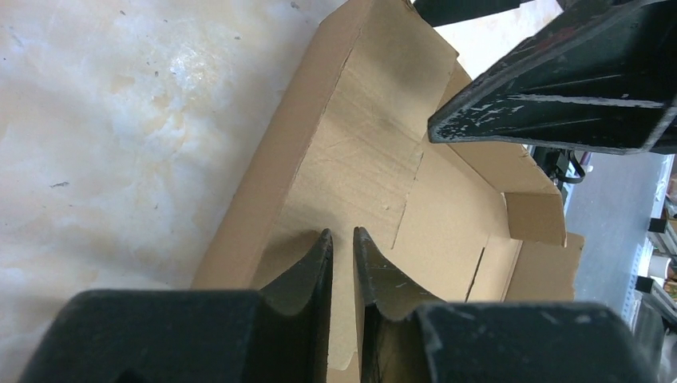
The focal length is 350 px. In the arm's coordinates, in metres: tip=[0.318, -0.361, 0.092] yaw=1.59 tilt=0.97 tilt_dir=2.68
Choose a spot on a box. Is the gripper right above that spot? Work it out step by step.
Box: at (454, 205)
Going straight down, the gripper lands at: (273, 217)
Gap right in the image: about 0.181 m
Gap up in the image: about -0.001 m
Image right, in the arm's axes = (cos(yaw), sin(yaw)) = (cos(1.59), sin(1.59)) = (-0.019, 1.000)
Image up, in the arm's axes = (-sin(yaw), cos(yaw)) = (-1.000, -0.019)
Move = gap right * image right + gap up * image up = 0.181 * (-0.019, 1.000) + (-0.001) * (-1.000, -0.019) = (-0.002, 0.181) m
Target = tip + move = (0.318, -0.361) + (-0.002, 0.181) = (0.316, -0.180) m
Length of the move = sqrt((-0.002)^2 + 0.181^2) = 0.181 m
Lined up (within 0.02 m)? 0.181 >= 0.02, so no
